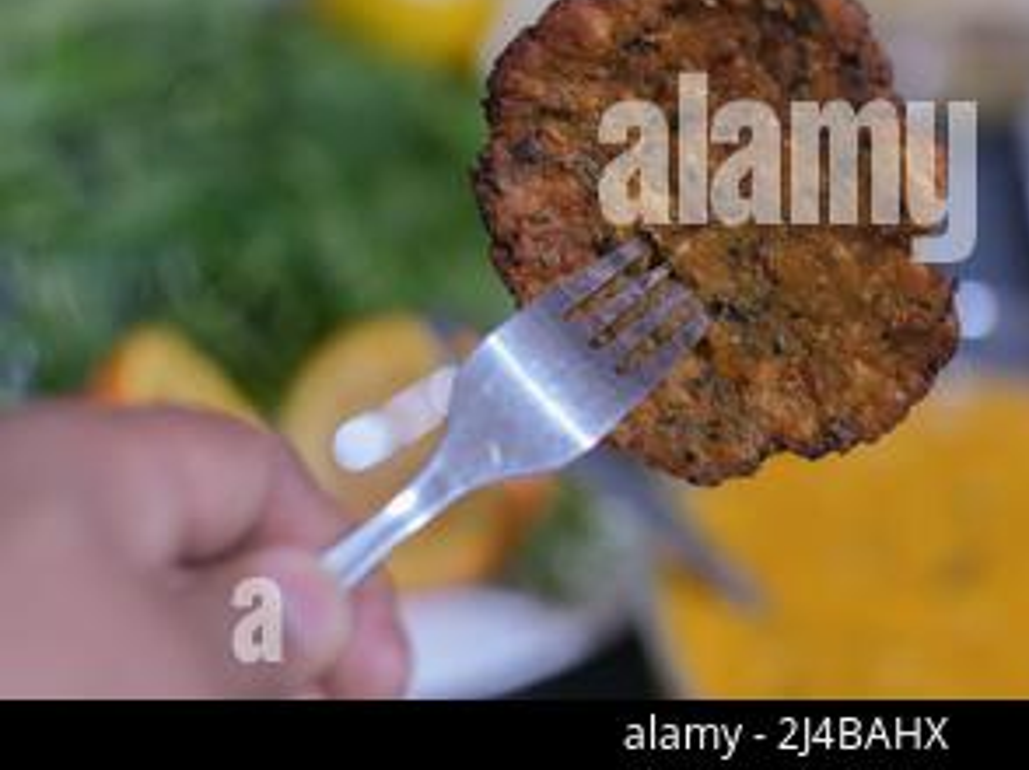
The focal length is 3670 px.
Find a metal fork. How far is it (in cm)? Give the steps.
Position in the image: (540, 393)
Endpoints: (334, 572), (670, 278)
Size in the image = sqrt((670 - 334)**2 + (572 - 278)**2) = 446 px
Physical size ~ 6.9 cm
Distance from the camera = focal length * physical size / size in the image = 3670 * 6.9 / 446 = 56.8 cm
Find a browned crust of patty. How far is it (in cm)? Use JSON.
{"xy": [754, 281], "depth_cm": 55.7}
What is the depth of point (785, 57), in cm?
54.6
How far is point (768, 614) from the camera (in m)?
0.838
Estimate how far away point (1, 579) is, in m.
0.578
